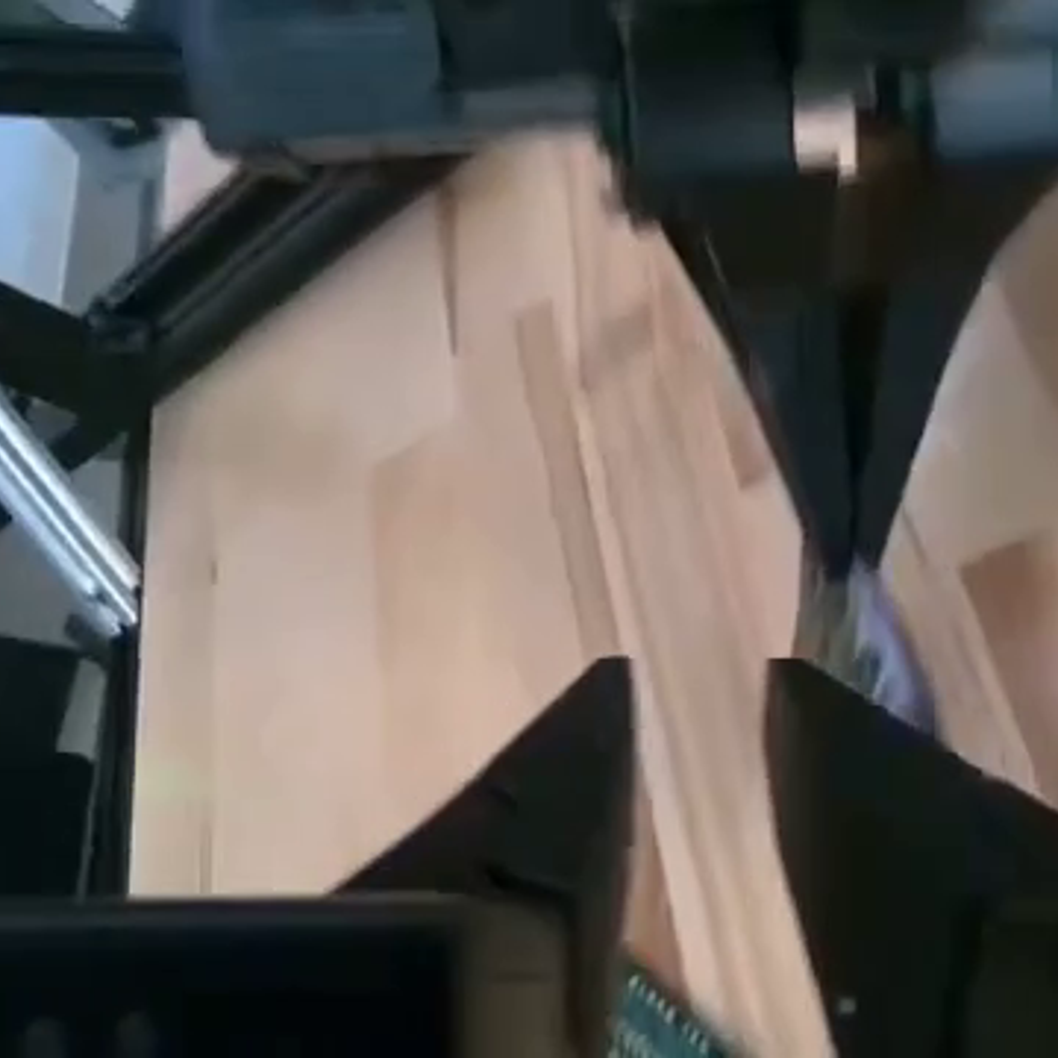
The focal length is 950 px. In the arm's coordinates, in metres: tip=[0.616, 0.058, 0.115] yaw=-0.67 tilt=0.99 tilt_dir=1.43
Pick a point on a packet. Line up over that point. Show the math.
Packet: at (856, 630)
Spot straight below the gripper: (1010, 811)
Offset right in the image ≈ -0.009 m
Offset up in the image ≈ 0.027 m
Image right, in the arm's axes = (cos(yaw), sin(yaw)) = (cos(-0.67), sin(-0.67)) = (0.784, -0.621)
Image up, in the arm's axes = (-sin(yaw), cos(yaw)) = (0.621, 0.784)
Move = offset right × image right + offset up × image up = -0.009 × (0.784, -0.621) + 0.027 × (0.621, 0.784) = (0.010, 0.027) m
New position = tip + move = (0.616, 0.058) + (0.010, 0.027) = (0.626, 0.085) m
Distance to move = √(0.010² + 0.027²) = 0.029 m
Lined up before moving (within 0.02 m)? 0.029 ≥ 0.02, so no
